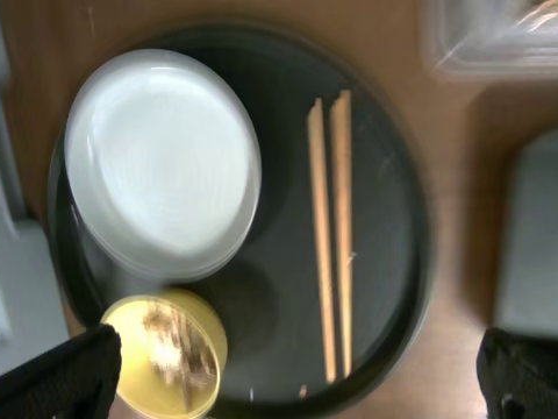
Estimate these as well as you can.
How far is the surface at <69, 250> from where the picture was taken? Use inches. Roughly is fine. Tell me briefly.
Its depth is about 16 in.
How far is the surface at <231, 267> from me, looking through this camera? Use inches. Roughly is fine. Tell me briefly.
Looks like 14 in.
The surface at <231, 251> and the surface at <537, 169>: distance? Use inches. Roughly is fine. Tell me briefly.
About 10 in, straight-line.
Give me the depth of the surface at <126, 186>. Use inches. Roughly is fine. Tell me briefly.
I'd estimate 14 in.
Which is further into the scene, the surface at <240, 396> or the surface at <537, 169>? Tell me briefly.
The surface at <240, 396>, it's more distant.
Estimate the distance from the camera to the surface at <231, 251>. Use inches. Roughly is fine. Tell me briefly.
Somewhere near 13 in.
